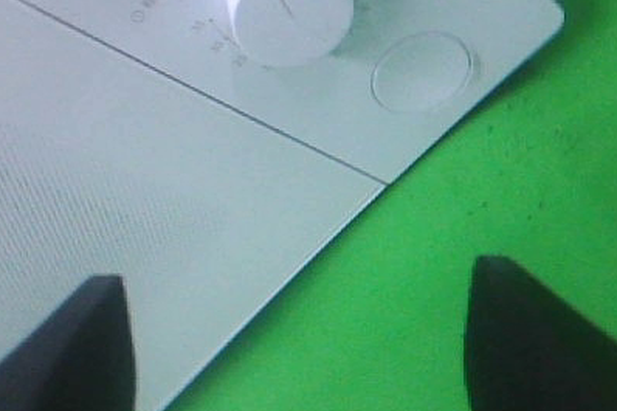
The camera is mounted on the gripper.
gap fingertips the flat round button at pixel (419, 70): 15.6 centimetres
